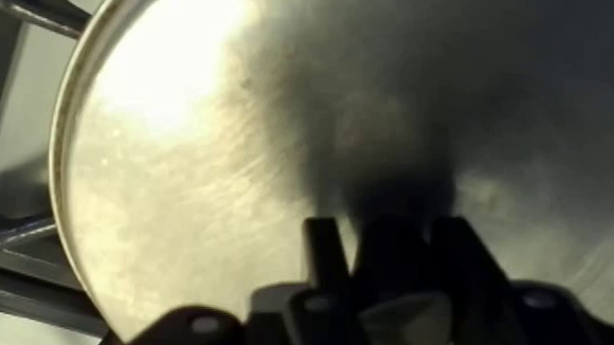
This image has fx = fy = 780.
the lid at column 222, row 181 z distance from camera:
16.6cm
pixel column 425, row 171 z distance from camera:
16.7cm
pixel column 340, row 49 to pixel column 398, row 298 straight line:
4.9cm
